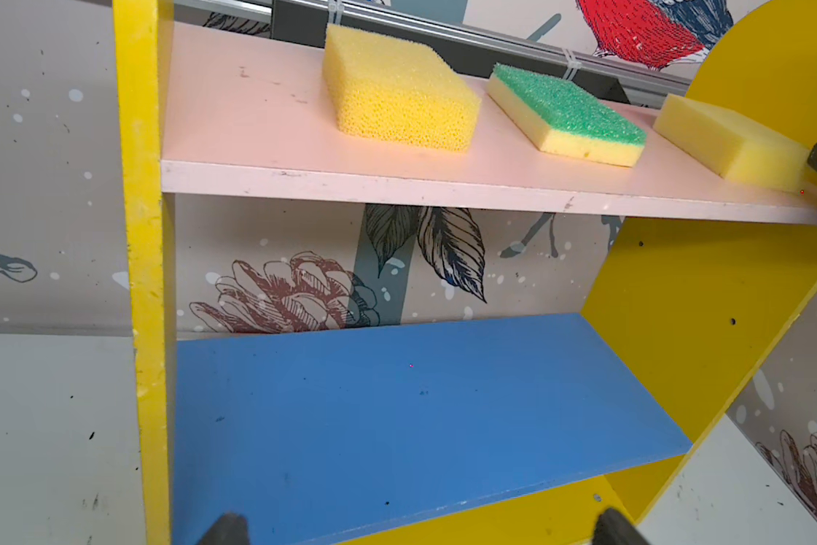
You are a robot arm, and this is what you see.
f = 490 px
Q1. From the camera's angle, does the yellow foam sponge block at pixel 751,155 head right if it's pushed away from the green-topped sponge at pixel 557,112?
A1. yes

Q2. If this photo were cropped to just its right half, would most of the yellow foam sponge block at pixel 751,155 survive the crop?
A2. yes

